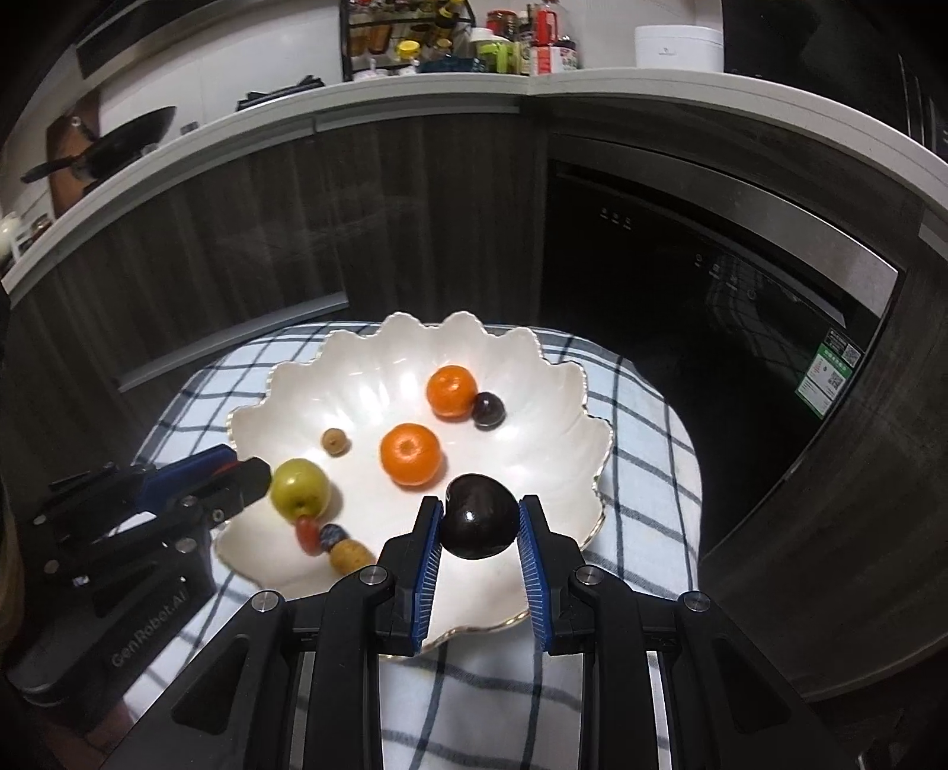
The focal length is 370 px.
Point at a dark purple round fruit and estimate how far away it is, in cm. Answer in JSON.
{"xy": [479, 517], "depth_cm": 10.7}
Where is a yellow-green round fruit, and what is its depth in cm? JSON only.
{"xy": [300, 489], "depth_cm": 22.7}
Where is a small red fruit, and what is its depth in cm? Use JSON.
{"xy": [307, 535], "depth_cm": 22.1}
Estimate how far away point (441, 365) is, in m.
0.33
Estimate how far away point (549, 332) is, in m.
0.42
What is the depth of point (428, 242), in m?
0.63
